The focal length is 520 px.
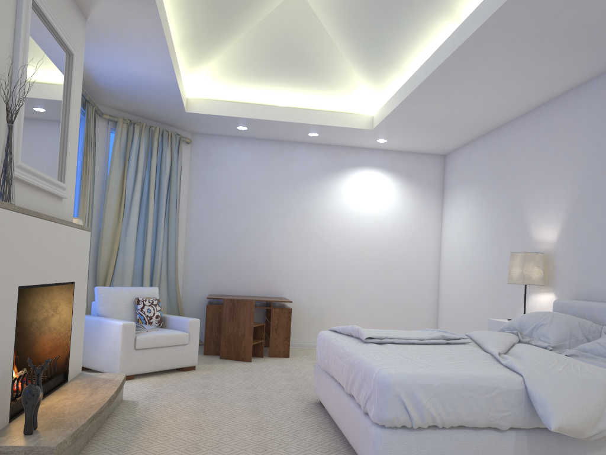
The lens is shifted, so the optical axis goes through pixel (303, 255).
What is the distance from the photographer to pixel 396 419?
85.7 inches

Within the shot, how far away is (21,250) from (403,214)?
4.96m

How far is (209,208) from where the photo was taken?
625 cm

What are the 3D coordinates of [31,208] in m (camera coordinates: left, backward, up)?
(1.40, -2.70, 0.24)

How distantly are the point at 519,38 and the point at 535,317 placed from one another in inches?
74.7

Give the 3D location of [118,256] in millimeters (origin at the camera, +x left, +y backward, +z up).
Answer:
(1921, -5444, -12)

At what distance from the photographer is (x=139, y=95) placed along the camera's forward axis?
4.97 m

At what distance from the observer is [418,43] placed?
14.0ft

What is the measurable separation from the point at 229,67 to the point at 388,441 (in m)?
4.21

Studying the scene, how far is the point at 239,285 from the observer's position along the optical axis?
6.28 metres

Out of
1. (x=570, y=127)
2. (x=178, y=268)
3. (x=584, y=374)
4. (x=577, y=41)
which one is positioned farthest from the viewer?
(x=178, y=268)

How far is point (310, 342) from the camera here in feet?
20.9

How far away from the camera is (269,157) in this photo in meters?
6.37

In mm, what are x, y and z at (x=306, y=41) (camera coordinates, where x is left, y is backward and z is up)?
(-31, -5046, 2057)

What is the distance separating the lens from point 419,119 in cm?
525

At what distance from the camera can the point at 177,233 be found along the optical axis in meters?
6.03

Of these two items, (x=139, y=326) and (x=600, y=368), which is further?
(x=139, y=326)

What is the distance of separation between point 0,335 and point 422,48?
12.1 ft

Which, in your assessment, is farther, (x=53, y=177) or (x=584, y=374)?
(x=53, y=177)

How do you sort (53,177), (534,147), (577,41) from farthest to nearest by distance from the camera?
(534,147) → (577,41) → (53,177)

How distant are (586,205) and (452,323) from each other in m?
2.54

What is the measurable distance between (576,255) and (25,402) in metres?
3.81

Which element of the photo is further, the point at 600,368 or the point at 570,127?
the point at 570,127
